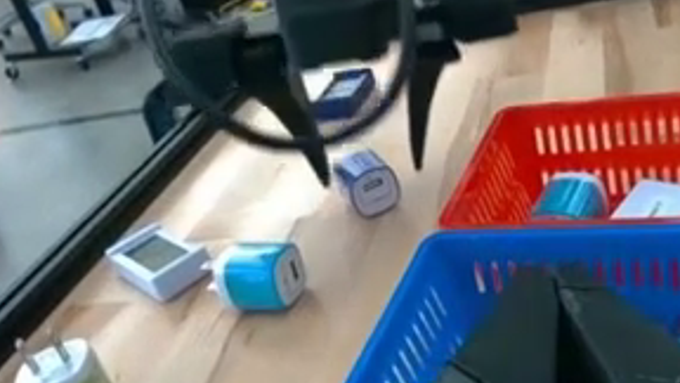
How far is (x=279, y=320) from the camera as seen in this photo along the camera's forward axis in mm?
394

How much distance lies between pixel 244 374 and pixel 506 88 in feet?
0.987

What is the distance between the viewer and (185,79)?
16.02 inches

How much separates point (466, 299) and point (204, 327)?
0.159 meters

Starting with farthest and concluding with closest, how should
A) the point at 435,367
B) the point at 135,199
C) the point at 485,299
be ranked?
the point at 135,199, the point at 485,299, the point at 435,367

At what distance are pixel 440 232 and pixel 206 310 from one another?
168 mm

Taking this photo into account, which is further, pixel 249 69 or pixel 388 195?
pixel 388 195

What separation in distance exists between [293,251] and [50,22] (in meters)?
4.557

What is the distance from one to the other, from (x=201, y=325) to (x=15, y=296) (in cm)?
12.4

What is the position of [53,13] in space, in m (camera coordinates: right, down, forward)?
(-1.577, -1.009, 4.612)

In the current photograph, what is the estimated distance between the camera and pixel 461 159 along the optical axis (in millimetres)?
483

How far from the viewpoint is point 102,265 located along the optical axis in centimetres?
50.3

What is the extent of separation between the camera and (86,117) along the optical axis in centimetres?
358.5

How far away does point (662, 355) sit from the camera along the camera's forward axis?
2.79 inches

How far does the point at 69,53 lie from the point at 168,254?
4.183 m

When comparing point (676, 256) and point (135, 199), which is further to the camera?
point (135, 199)

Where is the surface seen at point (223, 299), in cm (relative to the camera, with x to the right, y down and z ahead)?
(-5.7, 5.5, 41.2)

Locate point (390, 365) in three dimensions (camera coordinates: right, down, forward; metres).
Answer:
(0.018, 0.059, 0.264)

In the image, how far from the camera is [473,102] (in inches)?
21.66

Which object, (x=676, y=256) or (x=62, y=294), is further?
(x=62, y=294)

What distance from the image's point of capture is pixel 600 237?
274 millimetres

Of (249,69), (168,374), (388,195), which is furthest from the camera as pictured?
(388,195)

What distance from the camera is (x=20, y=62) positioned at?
4685 mm
